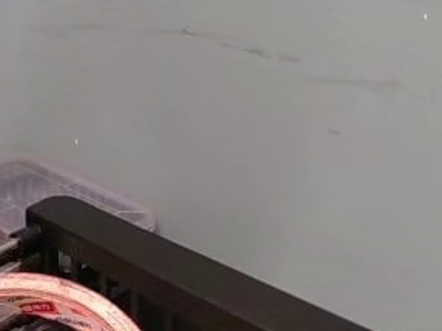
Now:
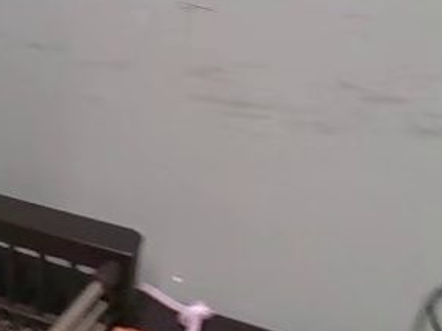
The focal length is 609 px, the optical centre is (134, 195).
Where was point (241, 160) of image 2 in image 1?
out of view
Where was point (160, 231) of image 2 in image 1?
[414, 321]
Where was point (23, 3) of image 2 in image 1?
out of view
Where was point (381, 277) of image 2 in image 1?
out of view
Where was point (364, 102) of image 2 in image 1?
out of view
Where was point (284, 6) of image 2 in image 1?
out of view
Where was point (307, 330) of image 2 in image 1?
out of view
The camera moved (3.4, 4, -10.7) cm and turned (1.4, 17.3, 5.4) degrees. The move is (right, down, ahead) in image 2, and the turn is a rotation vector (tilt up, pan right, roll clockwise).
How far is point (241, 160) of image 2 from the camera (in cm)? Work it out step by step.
In image 1: out of view, so can't triangulate
Estimated depth ≈ 42.1 cm
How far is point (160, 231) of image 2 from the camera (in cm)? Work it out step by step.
In image 1: (414, 321)
Lens distortion: small
Without the rotation = (414, 321) rotated by (-1.4, -17.3, -5.4) degrees = (224, 309)
Shift in y = 309 − 231 = 78 px
Pixels from centre = 309 − 195 = 114 px
Depth = (focal length × move down − pixels from centre × move ahead) / shift = (609 × 4 − 114 × (-10.7)) / 78 = (2436 − (-1219.8)) / 78 = 3655.8 / 78 = 46.9 cm
